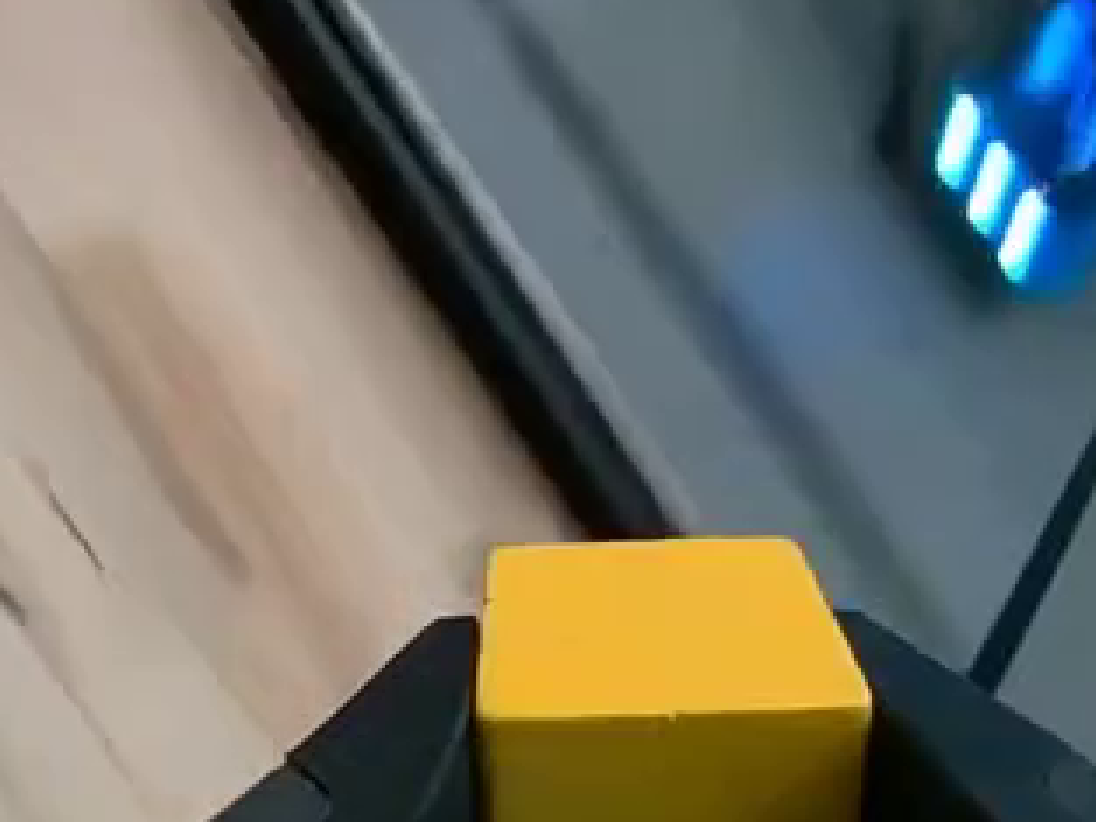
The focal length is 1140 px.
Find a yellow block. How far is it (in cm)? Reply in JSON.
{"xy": [670, 760], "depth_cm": 8.1}
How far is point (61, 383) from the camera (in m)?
0.258
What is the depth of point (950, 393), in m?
2.479
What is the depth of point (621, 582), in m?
0.100
